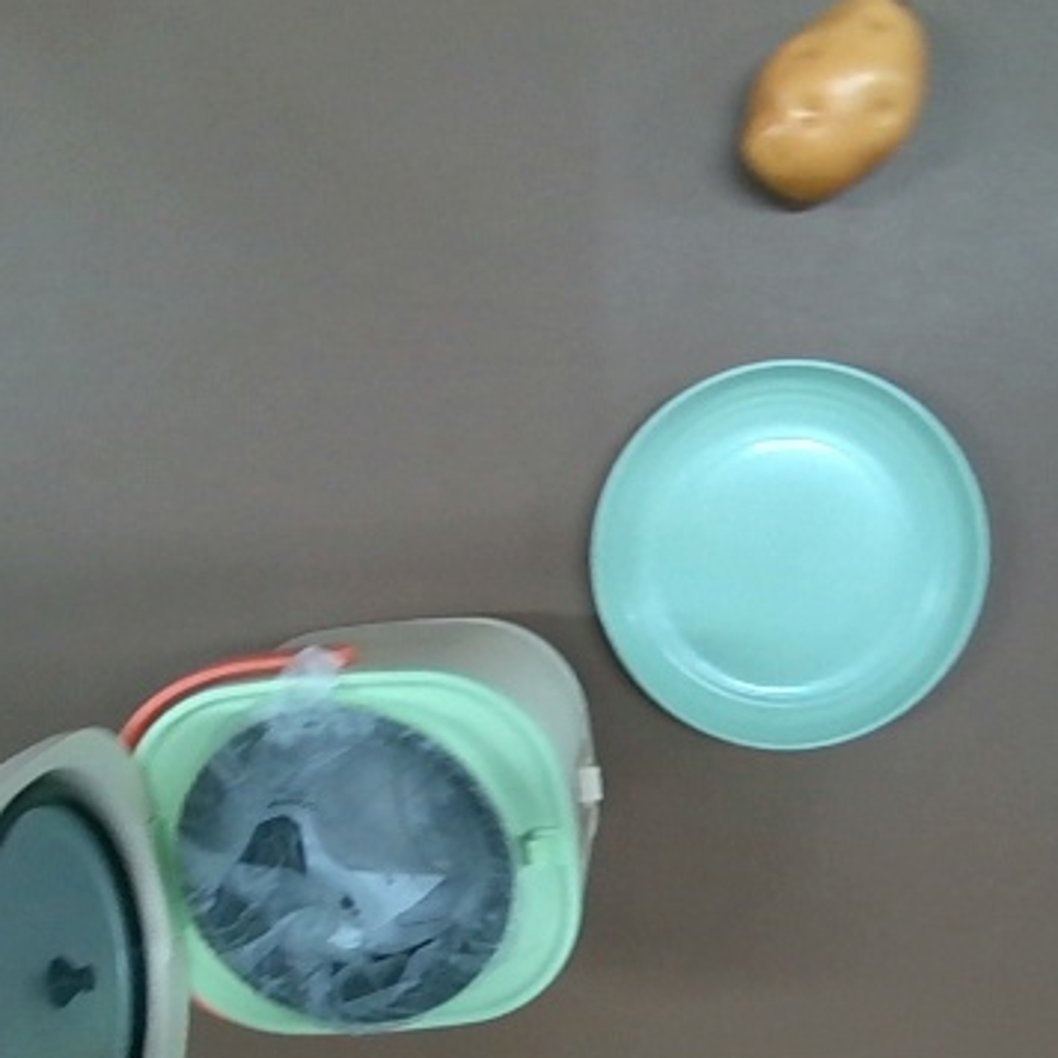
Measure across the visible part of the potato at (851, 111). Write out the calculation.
Real size ≈ 6.5 cm
Opposite edges: (784, 44), (889, 149)
Size in pixels = √((889 − 784)² + (149 − 44)²) = 148 px
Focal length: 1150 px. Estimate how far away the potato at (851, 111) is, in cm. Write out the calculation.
Depth = focal length × real size ÷ size in pixels = 1150 × 6.5 ÷ 148 = 50.5 cm
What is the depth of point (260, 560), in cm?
62.0
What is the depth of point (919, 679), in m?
0.604
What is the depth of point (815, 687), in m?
0.618
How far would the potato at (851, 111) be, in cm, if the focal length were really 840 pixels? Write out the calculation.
Depth = focal length × real size ÷ size in pixels = 840 × 6.5 ÷ 148 = 36.9 cm
